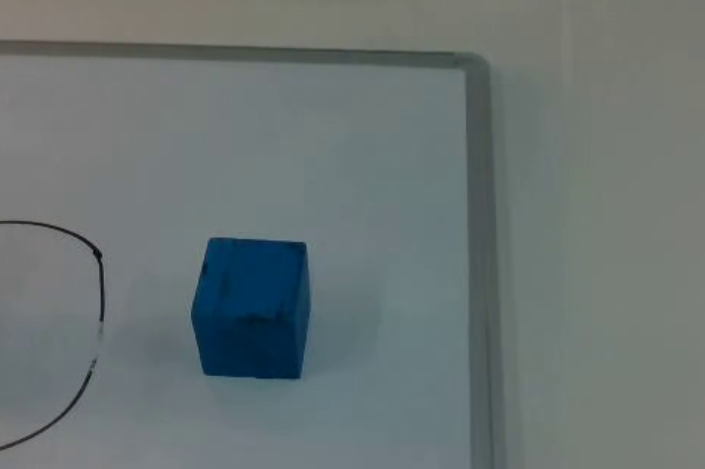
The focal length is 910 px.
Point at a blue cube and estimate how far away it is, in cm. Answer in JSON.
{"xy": [251, 304], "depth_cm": 42.7}
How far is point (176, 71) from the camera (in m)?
0.627
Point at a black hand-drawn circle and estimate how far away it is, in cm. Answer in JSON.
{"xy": [33, 224], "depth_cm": 53.4}
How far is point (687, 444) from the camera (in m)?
0.446
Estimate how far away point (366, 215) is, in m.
0.539
